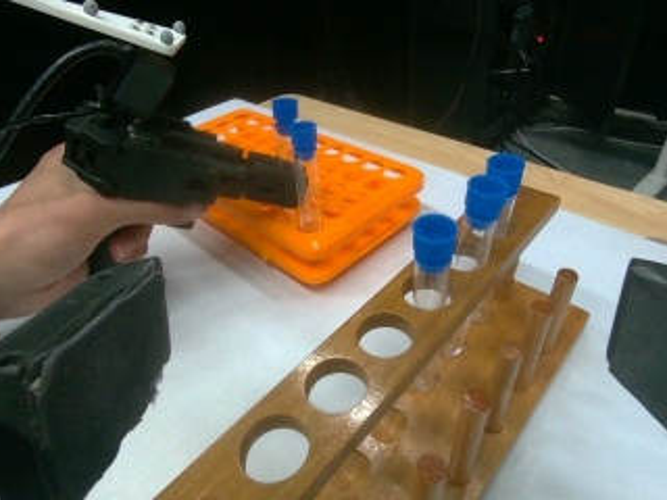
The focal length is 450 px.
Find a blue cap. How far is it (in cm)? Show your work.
Pixel: (434, 230)
Edges: (435, 213), (435, 271)
Size in the image = 271 - 213 = 58 px
Real size ≈ 2.2 cm
Depth = focal length × real size / size in the image = 450 × 2.2 / 58 = 17.1 cm
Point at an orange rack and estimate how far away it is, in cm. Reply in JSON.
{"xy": [369, 184], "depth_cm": 34.7}
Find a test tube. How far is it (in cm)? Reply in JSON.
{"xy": [303, 130], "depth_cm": 26.1}
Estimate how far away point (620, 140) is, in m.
1.783
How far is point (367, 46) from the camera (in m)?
1.619
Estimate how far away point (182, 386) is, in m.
0.269
